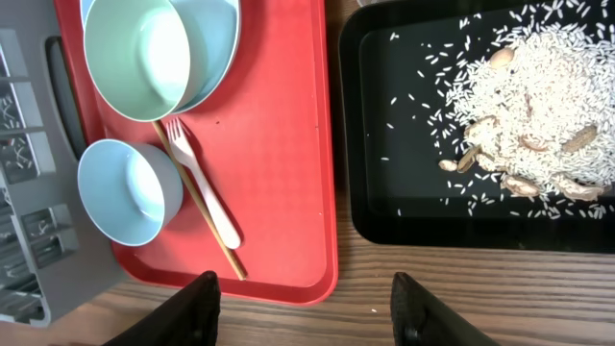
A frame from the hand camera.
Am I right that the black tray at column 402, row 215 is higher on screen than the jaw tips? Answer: Yes.
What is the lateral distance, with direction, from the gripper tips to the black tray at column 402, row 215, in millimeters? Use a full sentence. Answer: The lateral move that lines the hand up with the black tray at column 402, row 215 is 90 mm right.
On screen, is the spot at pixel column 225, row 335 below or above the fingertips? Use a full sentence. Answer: The spot at pixel column 225, row 335 appears below the fingertips in the photo.
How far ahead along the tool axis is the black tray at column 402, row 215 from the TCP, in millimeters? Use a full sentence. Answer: Along the gripper's pointing direction, the black tray at column 402, row 215 lies ahead of the fingertips by 176 mm.
